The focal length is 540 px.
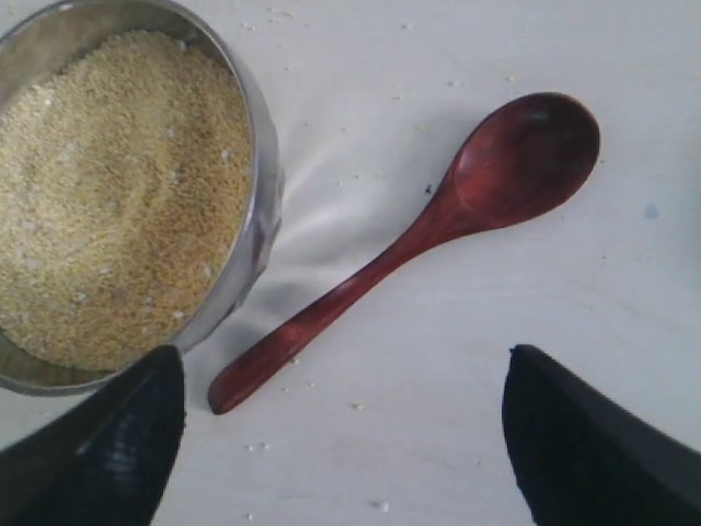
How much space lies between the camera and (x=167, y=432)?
0.360 feet

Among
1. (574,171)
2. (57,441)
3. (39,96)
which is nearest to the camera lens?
(57,441)

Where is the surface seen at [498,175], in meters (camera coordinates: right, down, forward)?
(0.053, -0.022, 0.191)

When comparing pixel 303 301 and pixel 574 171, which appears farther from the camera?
pixel 303 301

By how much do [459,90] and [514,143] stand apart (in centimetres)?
3.6

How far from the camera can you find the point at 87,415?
0.283ft

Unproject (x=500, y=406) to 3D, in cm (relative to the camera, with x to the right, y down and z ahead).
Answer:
(5.3, 5.8, 18.9)

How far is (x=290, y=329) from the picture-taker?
0.212m

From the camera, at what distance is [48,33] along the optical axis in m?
0.209

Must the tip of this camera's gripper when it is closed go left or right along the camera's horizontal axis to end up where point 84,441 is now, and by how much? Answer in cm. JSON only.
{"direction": "left", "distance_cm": 3.8}

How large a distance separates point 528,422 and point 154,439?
0.073m

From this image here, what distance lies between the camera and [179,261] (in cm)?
18.9

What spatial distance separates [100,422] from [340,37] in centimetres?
19.0

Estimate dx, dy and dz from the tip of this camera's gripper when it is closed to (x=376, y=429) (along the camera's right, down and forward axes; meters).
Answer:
(0.011, 0.039, 0.081)

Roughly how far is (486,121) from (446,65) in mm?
36

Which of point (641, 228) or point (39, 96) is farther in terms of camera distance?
point (39, 96)

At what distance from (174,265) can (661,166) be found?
171mm

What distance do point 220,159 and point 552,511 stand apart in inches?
5.74

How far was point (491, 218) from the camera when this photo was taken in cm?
19.1

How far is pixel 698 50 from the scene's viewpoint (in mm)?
188

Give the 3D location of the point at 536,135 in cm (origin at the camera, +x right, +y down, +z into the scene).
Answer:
(6.5, -3.6, 18.8)

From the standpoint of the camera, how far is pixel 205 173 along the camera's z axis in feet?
0.634

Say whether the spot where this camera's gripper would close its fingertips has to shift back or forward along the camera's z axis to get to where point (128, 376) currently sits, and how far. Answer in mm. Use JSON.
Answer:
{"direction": "back", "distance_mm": 21}

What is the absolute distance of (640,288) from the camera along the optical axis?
18.2cm

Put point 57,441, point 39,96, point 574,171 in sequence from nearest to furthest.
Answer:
point 57,441, point 574,171, point 39,96

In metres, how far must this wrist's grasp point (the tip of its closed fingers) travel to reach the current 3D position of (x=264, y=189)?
0.077
